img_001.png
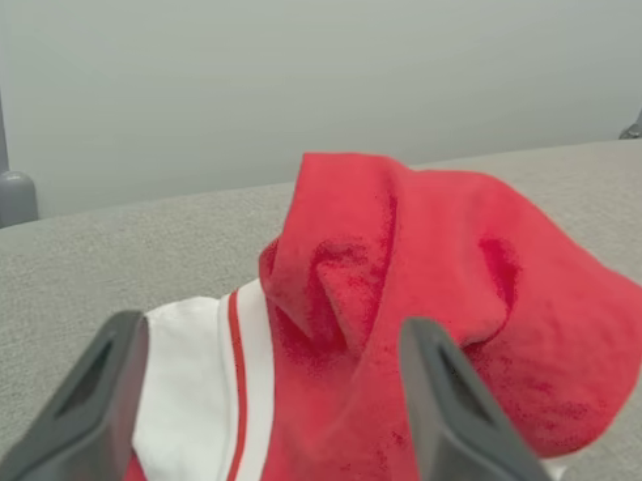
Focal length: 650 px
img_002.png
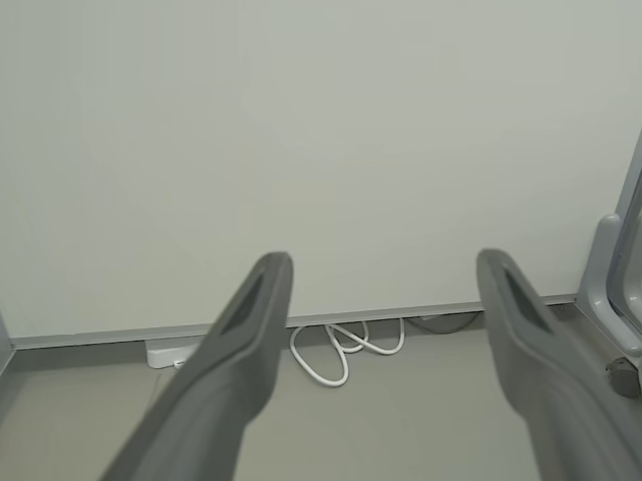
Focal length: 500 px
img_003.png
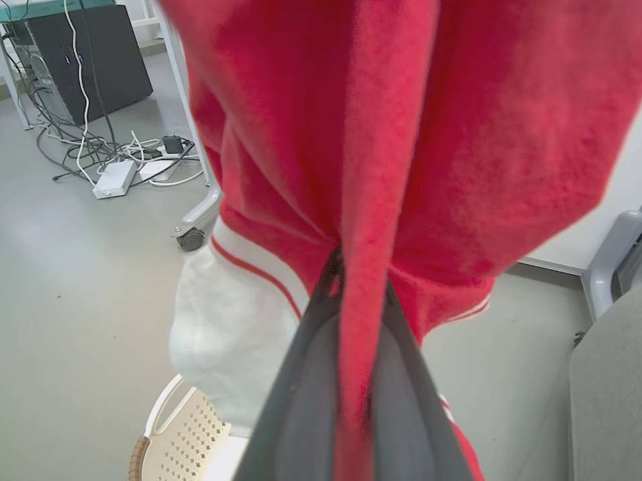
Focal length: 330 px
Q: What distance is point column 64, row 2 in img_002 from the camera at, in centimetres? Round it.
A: The z-distance from the camera to point column 64, row 2 in img_002 is 57 centimetres.
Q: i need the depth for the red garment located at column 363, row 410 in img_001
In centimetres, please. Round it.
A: As far as I can tell, the red garment located at column 363, row 410 in img_001 is 15 centimetres from the camera.
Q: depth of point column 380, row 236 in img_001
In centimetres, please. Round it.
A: Point column 380, row 236 in img_001 is at a depth of 19 centimetres.
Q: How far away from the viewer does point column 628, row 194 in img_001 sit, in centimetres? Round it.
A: From the lens, point column 628, row 194 in img_001 is about 51 centimetres away.
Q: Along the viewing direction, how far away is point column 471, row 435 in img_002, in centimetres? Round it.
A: Point column 471, row 435 in img_002 appears at a camera distance of 69 centimetres.
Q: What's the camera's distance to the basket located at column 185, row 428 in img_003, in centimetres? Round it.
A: The picture puts the basket located at column 185, row 428 in img_003 at a depth of 45 centimetres.
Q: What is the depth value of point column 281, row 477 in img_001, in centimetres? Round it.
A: Point column 281, row 477 in img_001 appears at a camera distance of 17 centimetres.
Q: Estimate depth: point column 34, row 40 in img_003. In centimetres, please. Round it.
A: The estimated depth of point column 34, row 40 in img_003 from the camera is 136 centimetres.
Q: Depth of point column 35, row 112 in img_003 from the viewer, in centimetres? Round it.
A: Point column 35, row 112 in img_003 sits 176 centimetres from the camera.
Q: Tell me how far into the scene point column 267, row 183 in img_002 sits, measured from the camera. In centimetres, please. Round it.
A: Point column 267, row 183 in img_002 sits 69 centimetres from the camera.
